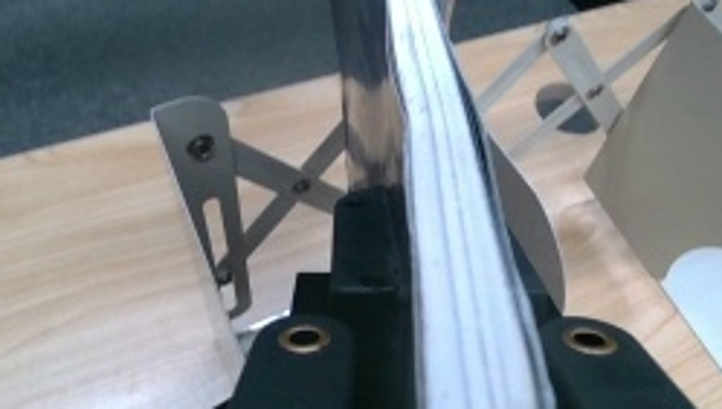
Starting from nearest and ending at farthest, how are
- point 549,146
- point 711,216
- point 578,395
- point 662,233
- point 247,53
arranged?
point 578,395
point 711,216
point 662,233
point 549,146
point 247,53

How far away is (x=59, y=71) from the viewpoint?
4.194ft

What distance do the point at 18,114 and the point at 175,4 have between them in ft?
1.412

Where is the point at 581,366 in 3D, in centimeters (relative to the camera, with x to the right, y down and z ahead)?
(2.4, 1.8, 7.0)

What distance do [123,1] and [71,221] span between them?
121.8cm

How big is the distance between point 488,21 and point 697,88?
1.291 meters

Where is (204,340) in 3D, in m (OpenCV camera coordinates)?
(-0.082, 0.071, 0.327)

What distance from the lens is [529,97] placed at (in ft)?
1.466

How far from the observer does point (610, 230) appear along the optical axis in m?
0.388

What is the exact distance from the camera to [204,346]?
12.78 inches

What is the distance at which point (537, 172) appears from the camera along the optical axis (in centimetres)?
40.9

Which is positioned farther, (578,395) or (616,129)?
(616,129)

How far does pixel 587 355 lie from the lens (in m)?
0.072

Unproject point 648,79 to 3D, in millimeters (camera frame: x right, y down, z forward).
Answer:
(141, -61, 310)

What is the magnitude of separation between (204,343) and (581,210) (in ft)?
0.786

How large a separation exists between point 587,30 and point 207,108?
38.3 centimetres

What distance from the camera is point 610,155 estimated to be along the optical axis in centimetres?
35.6

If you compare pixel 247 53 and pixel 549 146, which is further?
pixel 247 53

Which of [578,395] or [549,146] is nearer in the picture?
[578,395]

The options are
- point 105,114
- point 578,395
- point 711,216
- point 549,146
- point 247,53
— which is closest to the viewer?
point 578,395

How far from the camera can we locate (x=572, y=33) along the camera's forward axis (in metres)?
0.269

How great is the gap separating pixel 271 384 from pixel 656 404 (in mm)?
39

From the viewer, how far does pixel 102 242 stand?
353 millimetres
